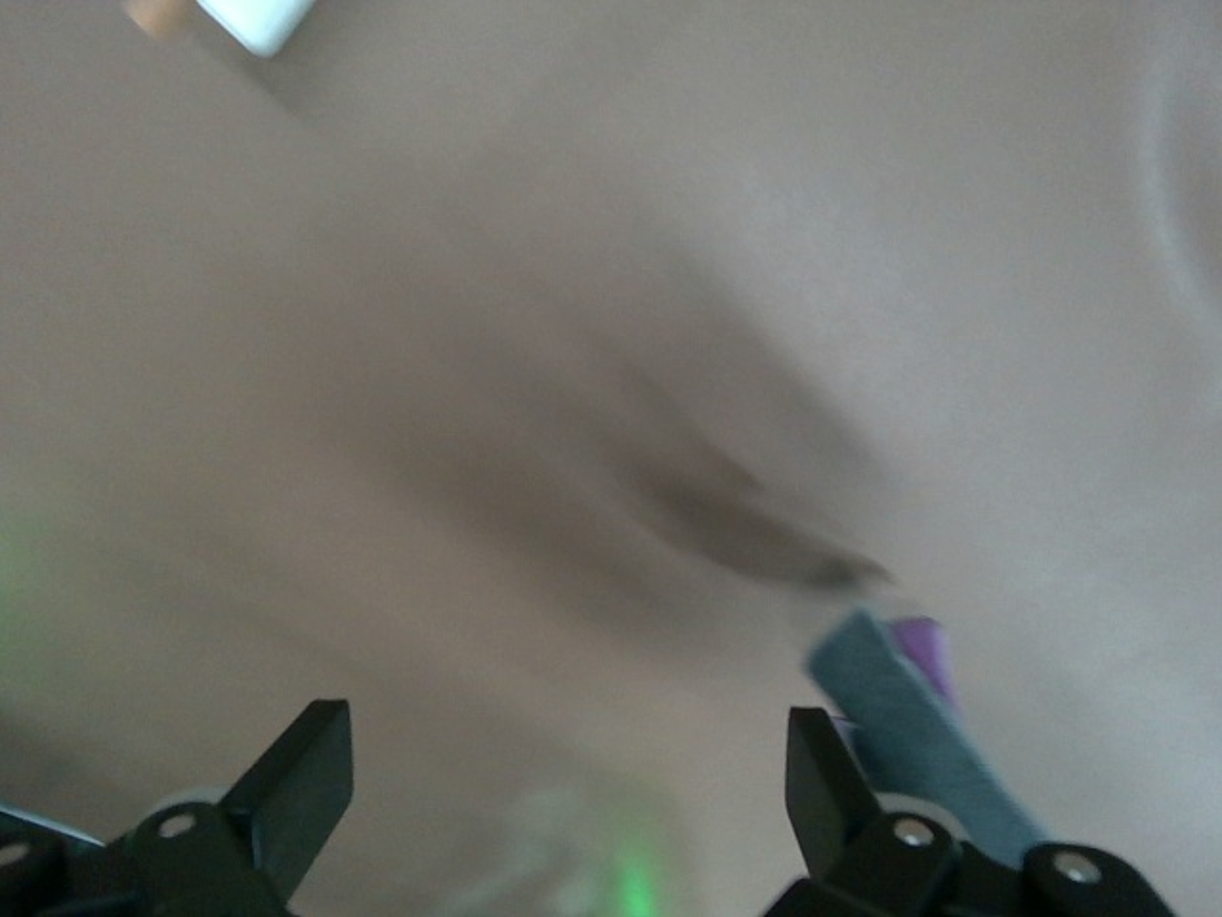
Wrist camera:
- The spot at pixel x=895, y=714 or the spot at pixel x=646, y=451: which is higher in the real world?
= spot at pixel x=895, y=714
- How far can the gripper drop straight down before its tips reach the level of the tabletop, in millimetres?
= 365
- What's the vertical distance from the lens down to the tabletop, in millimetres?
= 469
